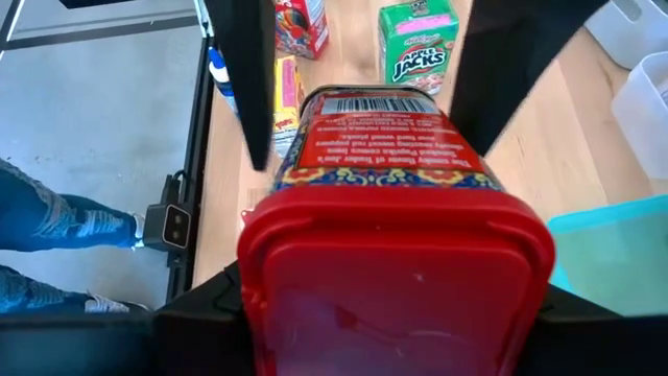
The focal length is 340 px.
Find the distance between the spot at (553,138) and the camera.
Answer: 0.40 m.
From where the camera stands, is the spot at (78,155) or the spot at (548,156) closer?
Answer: The spot at (548,156) is the nearer one.
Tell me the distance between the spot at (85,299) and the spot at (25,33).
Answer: 1.72 m or so.
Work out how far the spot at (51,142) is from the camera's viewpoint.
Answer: About 1.59 m from the camera.
